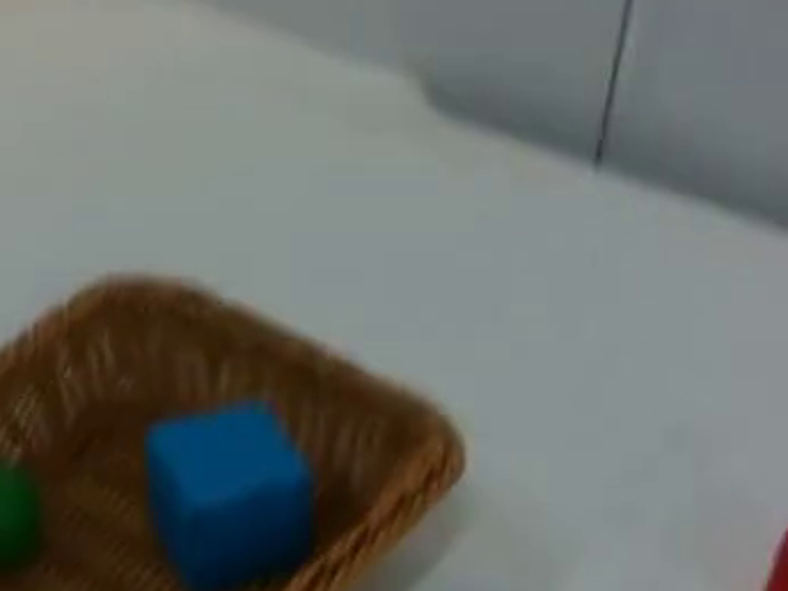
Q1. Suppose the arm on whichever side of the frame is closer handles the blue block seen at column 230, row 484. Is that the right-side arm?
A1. no

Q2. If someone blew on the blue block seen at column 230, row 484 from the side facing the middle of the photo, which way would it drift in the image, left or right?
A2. left

